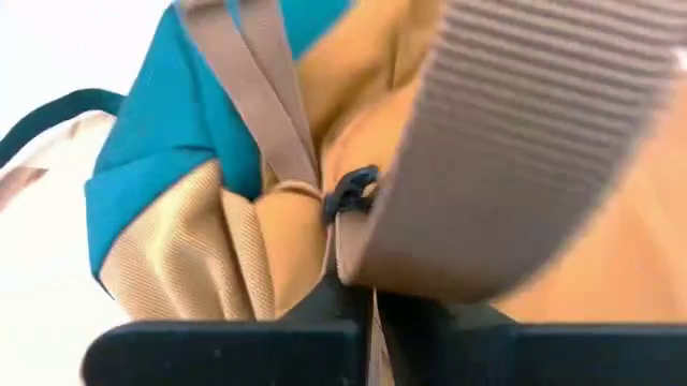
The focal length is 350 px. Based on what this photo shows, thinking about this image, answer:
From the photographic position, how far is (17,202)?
200 mm

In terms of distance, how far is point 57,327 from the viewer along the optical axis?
17.6cm

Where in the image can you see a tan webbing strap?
(515, 161)

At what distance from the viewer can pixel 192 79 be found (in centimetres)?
14.1

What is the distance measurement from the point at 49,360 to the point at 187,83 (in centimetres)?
15.4

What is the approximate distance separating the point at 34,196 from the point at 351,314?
9.17 inches

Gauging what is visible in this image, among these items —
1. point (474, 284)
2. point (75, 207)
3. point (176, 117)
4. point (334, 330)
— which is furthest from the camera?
point (75, 207)

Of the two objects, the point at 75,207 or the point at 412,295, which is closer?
the point at 412,295

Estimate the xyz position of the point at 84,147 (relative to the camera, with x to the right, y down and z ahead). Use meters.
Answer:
(-0.166, -0.028, 0.221)

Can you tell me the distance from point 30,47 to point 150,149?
0.198 meters

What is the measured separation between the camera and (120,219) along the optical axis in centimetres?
13.2

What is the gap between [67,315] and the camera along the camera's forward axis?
179 mm

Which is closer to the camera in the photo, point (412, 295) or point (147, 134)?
point (412, 295)

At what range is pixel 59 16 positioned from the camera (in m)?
0.261

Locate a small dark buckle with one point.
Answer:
(352,193)

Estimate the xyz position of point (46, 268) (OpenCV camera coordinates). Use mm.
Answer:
(-161, 42, 187)

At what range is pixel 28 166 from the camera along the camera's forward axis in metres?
0.210

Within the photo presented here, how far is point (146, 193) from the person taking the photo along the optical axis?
0.441 feet

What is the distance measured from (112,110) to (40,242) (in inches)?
3.67
